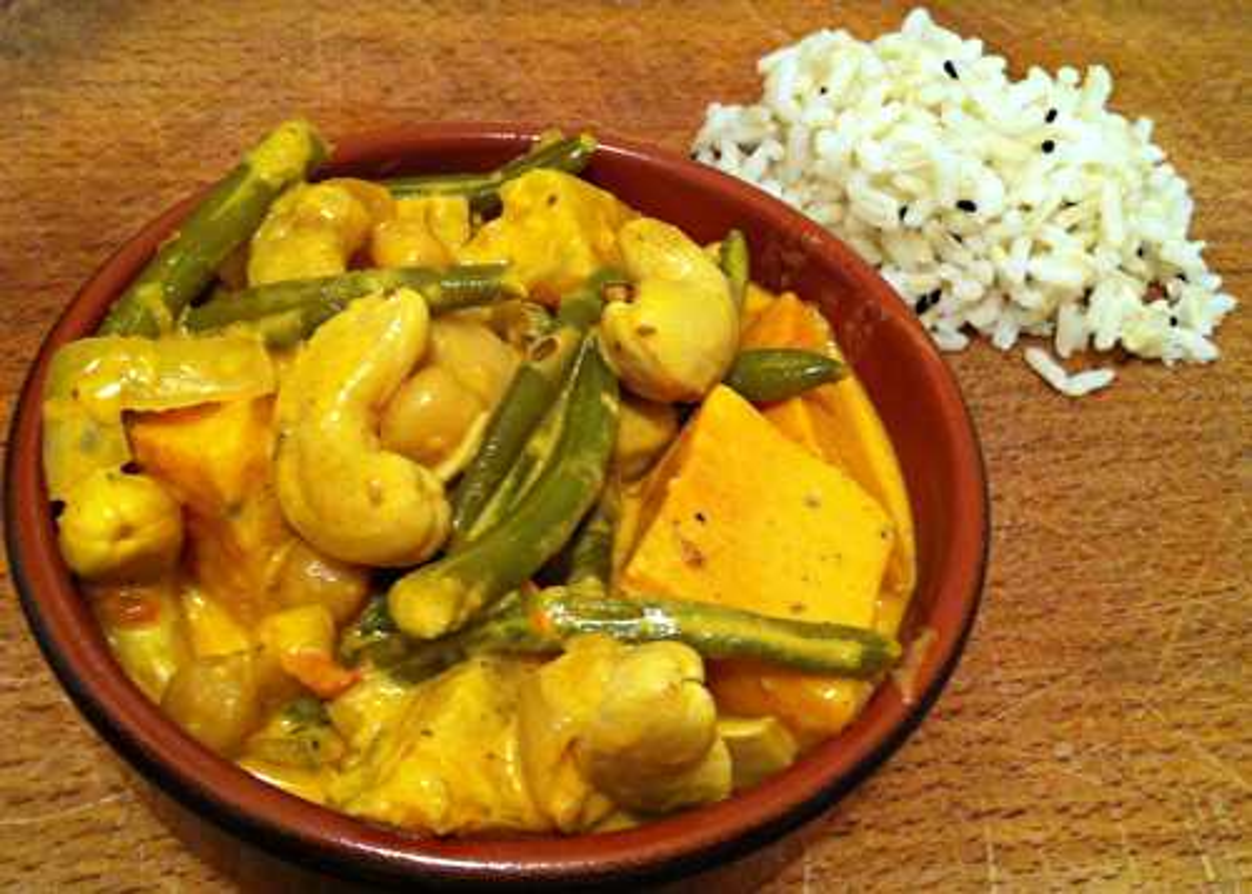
To fit around the cashew nut at pixel (346, 439), the fingers should spread 0.6 inches.
Checking the sweet potato chunk at pixel (842, 436) against the cashew nut at pixel (346, 439), the farther from the camera turns out to be the sweet potato chunk.
Looking through the camera, the green bean at pixel (659, 624) is about 9.0 inches away.
